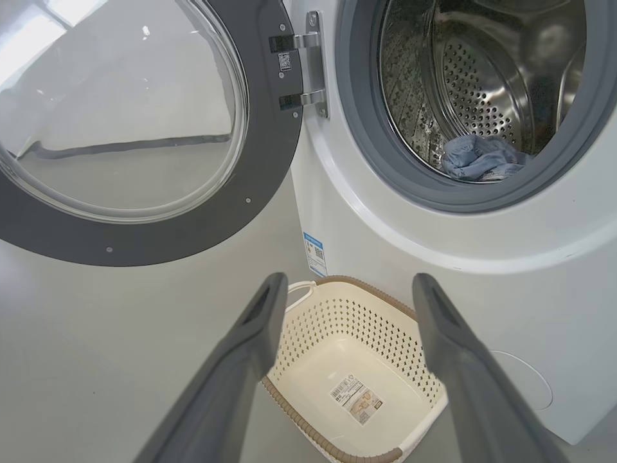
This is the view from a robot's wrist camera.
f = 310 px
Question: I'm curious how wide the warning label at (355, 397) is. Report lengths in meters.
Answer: 0.047 m.

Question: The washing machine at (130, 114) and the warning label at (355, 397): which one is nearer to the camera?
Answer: The washing machine.

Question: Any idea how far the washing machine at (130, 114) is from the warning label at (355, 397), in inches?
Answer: 19.2 in.

